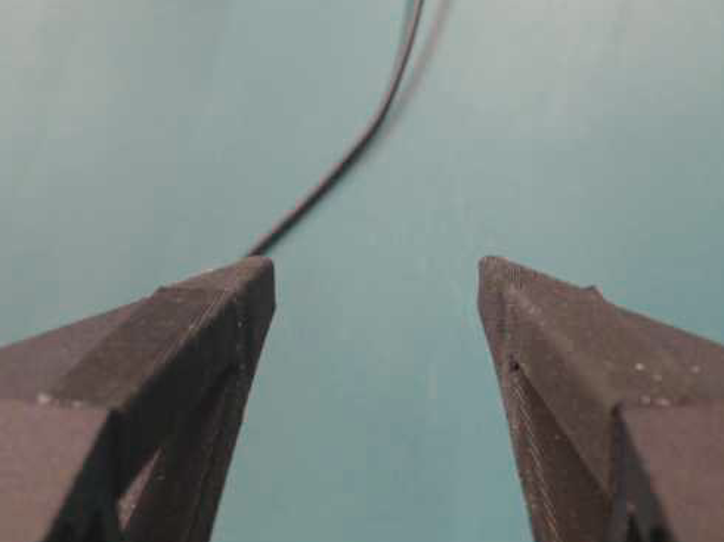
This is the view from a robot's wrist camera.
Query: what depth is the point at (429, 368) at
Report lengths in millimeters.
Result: 302
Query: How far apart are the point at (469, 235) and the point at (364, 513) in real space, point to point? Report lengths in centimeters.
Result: 10.4
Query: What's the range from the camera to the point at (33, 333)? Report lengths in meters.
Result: 0.307
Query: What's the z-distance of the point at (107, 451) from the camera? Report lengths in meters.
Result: 0.075
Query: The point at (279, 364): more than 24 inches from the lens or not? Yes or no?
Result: No
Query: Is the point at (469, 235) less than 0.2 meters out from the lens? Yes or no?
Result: No
